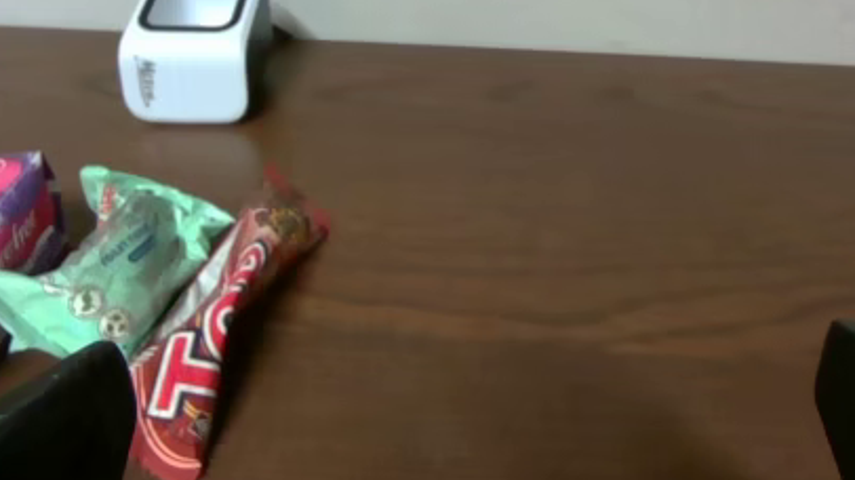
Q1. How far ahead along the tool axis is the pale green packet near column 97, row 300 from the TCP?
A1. 6.1 in.

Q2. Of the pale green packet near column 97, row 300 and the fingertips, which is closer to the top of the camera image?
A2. The pale green packet near column 97, row 300.

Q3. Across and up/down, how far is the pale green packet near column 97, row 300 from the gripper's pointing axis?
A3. Left by 5.9 in and down by 4.1 in.

